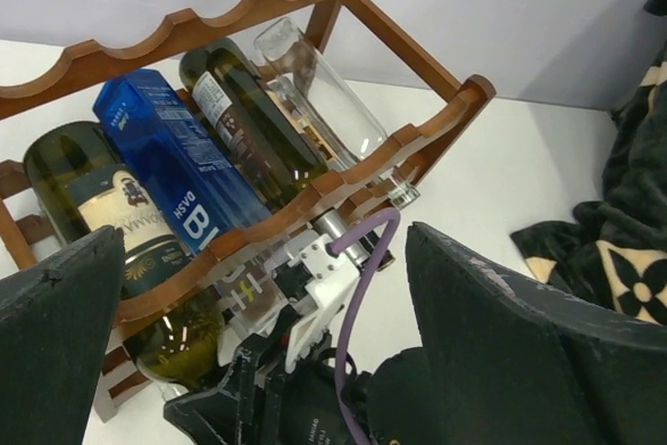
Project the fingertip-to-wine bottle located at (281, 159) vector onto the approach axis: how long is it, in m?
0.226 m
whats the distance to the blue bottle located at (207, 200) from the gripper fingers
Answer in m.
0.262 m
Test item: indicate whether the wine bottle located at (281, 159) is located left or right of the gripper.
right
